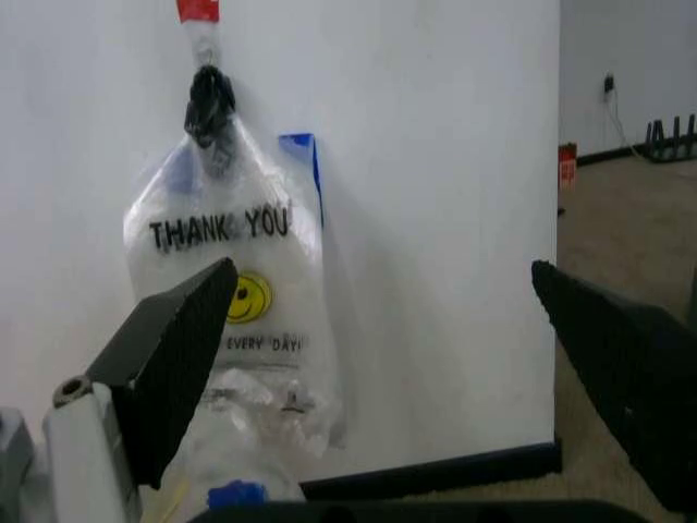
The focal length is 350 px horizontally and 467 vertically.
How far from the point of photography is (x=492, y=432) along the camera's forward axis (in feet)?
2.14

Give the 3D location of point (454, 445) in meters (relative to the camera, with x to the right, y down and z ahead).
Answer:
(0.205, 0.257, 0.661)

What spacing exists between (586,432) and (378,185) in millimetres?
601

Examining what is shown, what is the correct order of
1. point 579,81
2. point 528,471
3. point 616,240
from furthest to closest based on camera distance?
point 579,81 > point 616,240 > point 528,471

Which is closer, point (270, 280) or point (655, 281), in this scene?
point (270, 280)

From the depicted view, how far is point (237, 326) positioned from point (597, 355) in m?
0.51

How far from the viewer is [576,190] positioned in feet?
7.04

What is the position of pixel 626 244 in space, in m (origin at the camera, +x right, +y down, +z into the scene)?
(1.164, -0.052, 1.454)

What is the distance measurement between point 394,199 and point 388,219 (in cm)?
2.5

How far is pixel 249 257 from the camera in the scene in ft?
1.72

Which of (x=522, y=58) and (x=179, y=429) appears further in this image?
(x=522, y=58)

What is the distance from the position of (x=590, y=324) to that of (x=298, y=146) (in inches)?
18.31

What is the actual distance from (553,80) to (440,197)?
20.3 cm

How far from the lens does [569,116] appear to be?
2.48 m

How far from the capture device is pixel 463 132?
0.53 metres

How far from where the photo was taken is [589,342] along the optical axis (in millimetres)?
95

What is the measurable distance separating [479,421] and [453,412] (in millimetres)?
52

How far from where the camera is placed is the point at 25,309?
0.61 meters

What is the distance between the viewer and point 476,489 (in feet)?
2.18

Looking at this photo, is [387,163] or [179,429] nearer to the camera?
[179,429]

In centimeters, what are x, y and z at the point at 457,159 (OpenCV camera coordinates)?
(17.2, -11.7, 54.3)

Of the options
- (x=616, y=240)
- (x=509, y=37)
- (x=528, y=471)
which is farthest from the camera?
(x=616, y=240)

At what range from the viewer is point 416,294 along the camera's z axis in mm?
594
